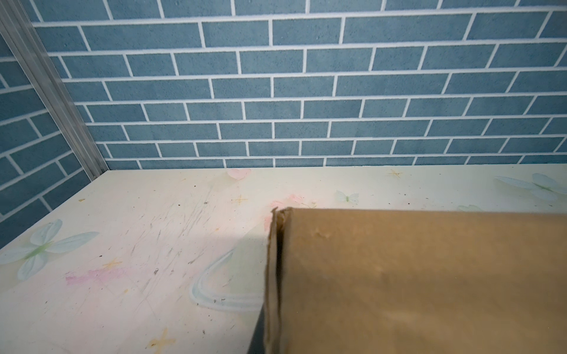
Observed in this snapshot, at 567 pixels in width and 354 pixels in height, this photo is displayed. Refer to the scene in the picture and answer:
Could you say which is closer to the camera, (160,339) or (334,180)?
(160,339)

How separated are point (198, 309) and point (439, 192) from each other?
43.5cm

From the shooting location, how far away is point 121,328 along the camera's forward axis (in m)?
0.203

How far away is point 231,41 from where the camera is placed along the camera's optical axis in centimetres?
36.6

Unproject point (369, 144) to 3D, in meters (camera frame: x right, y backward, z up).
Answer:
(0.221, -0.468, 0.107)

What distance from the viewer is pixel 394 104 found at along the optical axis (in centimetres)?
41.7

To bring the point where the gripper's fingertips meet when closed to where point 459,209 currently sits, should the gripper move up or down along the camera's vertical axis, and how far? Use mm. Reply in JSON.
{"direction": "up", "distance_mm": 26}

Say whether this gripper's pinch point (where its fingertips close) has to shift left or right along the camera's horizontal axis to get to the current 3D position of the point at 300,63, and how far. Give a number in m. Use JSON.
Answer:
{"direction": "right", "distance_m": 0.049}

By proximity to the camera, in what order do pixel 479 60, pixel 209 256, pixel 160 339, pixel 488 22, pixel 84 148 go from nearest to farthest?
pixel 160 339, pixel 209 256, pixel 488 22, pixel 479 60, pixel 84 148

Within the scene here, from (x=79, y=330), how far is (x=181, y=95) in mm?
390

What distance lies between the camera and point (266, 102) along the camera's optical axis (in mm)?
422

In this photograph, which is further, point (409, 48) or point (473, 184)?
point (473, 184)

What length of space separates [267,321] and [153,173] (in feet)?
1.566

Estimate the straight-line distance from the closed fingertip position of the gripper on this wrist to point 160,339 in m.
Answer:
0.170

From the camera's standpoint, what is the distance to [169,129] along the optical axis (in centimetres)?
46.0

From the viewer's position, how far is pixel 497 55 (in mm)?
369

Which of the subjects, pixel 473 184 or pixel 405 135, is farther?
pixel 405 135

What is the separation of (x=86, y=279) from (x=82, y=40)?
406 mm

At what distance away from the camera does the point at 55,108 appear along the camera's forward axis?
40.5 centimetres

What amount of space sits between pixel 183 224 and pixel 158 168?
26.9cm

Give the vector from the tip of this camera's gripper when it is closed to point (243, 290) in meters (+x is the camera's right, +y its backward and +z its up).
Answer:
(-0.036, -0.137, -0.054)

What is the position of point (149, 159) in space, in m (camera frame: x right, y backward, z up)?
(-0.319, -0.502, 0.080)

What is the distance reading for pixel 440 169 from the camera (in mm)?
436

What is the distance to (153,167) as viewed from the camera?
1.681 feet

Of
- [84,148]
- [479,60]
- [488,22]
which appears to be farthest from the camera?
[84,148]

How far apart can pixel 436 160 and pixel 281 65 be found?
0.426 meters

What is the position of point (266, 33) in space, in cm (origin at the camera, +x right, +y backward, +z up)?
(-1.7, -35.9, 27.0)
